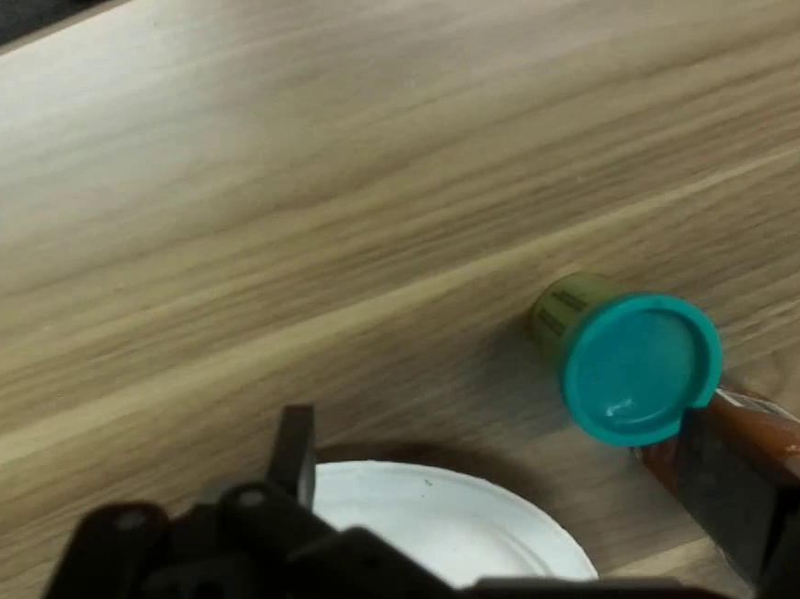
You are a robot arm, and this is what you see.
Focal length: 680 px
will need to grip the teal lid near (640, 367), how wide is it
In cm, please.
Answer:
5.2 cm
